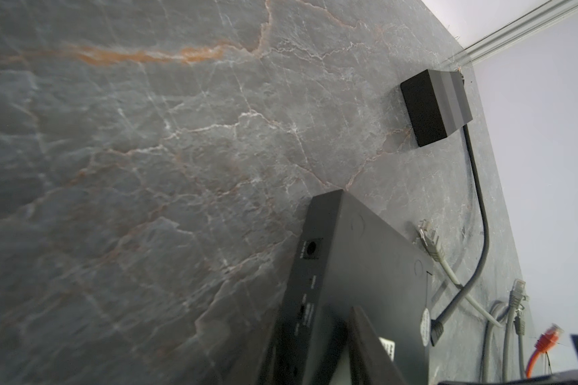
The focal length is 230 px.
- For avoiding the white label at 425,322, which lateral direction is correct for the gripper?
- left
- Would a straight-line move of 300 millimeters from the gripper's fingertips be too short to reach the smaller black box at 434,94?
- no
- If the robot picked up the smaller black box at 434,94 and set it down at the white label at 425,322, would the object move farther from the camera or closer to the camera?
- closer
